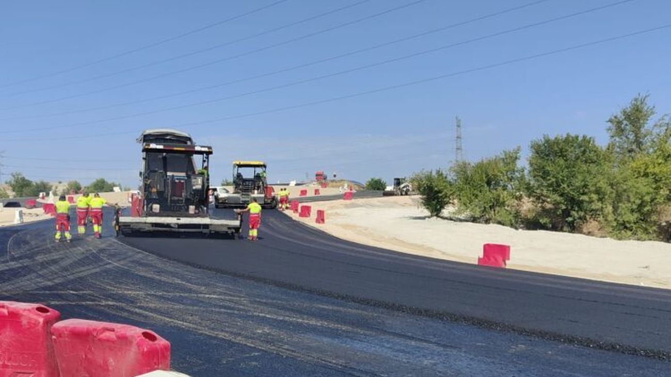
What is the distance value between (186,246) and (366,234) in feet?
39.3

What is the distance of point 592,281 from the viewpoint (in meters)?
13.4

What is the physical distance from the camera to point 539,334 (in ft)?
25.3

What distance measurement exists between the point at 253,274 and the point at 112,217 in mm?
20933

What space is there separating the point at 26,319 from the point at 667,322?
8208 mm

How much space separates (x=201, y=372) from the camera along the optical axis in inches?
228

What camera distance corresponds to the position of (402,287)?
1115 centimetres

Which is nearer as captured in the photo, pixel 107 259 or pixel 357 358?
pixel 357 358

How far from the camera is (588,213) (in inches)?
990

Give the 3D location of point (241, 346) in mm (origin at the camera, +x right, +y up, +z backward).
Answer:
(-1043, -1755, -6727)

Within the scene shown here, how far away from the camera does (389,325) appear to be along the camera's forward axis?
315 inches

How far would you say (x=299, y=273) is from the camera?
41.0ft

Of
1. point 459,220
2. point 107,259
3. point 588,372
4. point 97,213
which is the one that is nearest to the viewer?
point 588,372

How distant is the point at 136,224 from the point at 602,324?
1398cm

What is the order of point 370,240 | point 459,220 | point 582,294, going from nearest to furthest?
point 582,294
point 370,240
point 459,220

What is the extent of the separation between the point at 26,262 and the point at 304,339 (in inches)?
357

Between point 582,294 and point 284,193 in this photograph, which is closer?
point 582,294

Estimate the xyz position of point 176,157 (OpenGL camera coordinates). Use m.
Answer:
(-5.08, 1.00, -19.38)

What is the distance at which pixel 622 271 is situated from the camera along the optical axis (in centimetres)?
1744

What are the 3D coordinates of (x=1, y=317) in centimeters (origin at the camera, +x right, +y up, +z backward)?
(-295, -114, -536)

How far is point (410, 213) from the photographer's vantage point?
37.7m

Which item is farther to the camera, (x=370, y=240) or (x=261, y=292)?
(x=370, y=240)

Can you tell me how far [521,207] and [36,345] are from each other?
2569cm
